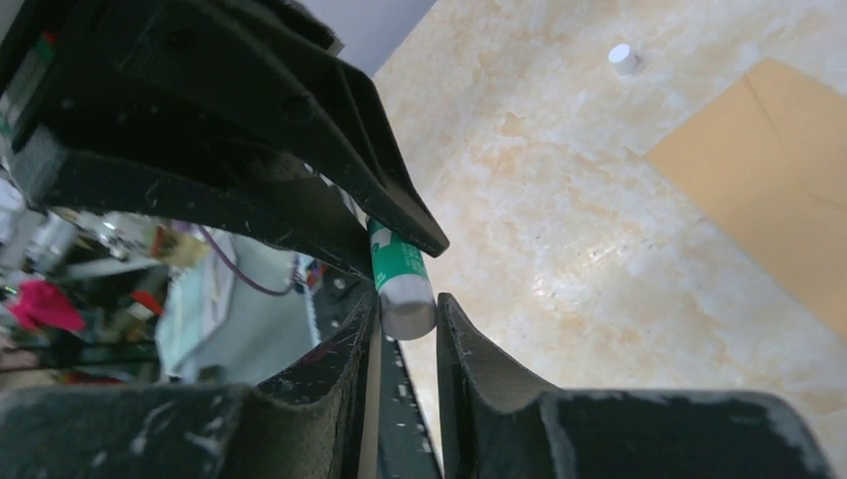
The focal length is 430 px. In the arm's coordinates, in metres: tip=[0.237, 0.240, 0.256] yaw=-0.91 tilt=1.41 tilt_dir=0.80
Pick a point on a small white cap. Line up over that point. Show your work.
Small white cap: at (621, 55)
Going straight down, the gripper lands at: (626, 391)
Offset right in the picture ≈ 0.065 m
Offset up in the picture ≈ 0.287 m
Picture right, in the arm's axes = (cos(yaw), sin(yaw)) = (cos(-0.91), sin(-0.91)) = (0.614, -0.790)
Picture up, in the arm's axes = (-sin(yaw), cos(yaw)) = (0.790, 0.614)
Move = offset right · picture right + offset up · picture up = 0.065 · (0.614, -0.790) + 0.287 · (0.790, 0.614) = (0.267, 0.125) m
Target = tip + move = (0.237, 0.240) + (0.267, 0.125) = (0.504, 0.365) m
Distance to move = √(0.267² + 0.125²) = 0.295 m
Lined up already (within 0.02 m)? 0.295 ≥ 0.02, so no
